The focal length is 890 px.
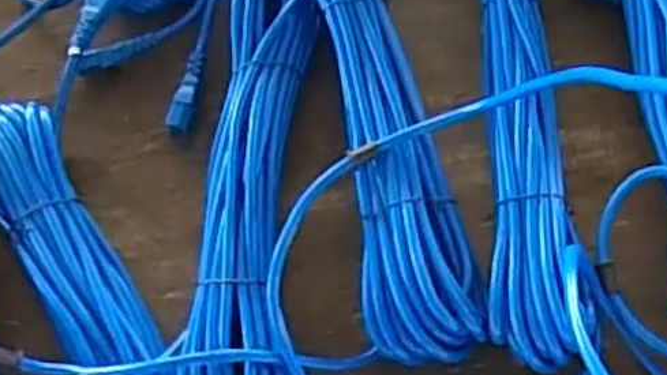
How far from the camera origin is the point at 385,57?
0.624m

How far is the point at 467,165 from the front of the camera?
642 mm

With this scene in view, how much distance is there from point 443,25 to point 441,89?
60 mm

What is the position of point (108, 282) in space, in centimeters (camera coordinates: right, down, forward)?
(-14.5, 6.1, 58.8)

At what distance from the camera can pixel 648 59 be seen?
61.6cm

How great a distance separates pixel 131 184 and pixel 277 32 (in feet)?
0.507

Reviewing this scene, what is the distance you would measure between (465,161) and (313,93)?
126 mm

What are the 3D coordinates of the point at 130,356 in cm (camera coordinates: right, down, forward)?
(-12.3, 10.3, 55.7)

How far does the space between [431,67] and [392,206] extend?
0.470ft

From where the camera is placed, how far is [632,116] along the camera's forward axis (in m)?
0.636

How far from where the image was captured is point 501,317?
54.2 cm

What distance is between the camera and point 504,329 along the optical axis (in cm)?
53.9

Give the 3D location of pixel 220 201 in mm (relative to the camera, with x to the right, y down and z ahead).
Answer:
(-74, 9, 595)

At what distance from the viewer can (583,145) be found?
64.4 centimetres

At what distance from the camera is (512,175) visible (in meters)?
0.589

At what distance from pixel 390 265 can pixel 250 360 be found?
0.335 feet

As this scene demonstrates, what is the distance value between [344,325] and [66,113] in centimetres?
26.9

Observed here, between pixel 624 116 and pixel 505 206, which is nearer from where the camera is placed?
pixel 505 206

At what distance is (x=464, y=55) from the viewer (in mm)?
668
